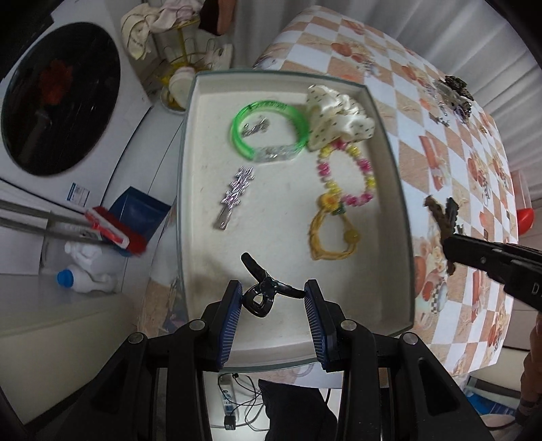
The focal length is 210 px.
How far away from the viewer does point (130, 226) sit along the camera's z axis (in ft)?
2.230

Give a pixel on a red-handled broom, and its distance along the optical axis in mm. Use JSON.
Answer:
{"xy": [115, 231], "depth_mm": 522}

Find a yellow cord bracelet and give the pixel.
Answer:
(334,237)

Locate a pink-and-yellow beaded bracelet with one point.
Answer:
(345,176)

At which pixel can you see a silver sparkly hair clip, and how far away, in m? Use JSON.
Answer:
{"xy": [234, 196], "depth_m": 0.187}

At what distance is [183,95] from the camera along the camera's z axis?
0.657m

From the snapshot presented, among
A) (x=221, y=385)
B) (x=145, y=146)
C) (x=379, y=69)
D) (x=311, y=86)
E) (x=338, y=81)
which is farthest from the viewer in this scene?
(x=145, y=146)

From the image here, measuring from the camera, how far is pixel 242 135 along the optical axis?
0.197 meters

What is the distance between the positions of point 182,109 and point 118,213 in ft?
1.782

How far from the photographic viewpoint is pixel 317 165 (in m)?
0.204

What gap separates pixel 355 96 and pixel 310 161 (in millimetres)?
127

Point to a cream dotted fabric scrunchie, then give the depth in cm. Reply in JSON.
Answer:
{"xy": [338, 115], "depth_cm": 16.8}

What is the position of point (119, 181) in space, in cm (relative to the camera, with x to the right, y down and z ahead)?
(-66.5, -21.4, 70.8)

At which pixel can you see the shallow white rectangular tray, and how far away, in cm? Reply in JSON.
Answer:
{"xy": [389, 169], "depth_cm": 19.3}

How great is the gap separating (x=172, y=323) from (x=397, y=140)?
35.3 cm

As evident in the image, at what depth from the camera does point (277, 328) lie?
0.588 ft

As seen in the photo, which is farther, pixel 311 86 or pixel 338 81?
pixel 338 81

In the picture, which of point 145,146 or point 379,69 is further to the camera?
point 145,146

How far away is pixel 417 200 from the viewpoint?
226 mm

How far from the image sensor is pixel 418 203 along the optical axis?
225 mm

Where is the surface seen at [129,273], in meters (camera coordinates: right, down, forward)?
(-0.562, 0.165, 0.670)

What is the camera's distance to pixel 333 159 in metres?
0.208

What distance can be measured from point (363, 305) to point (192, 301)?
0.165 metres
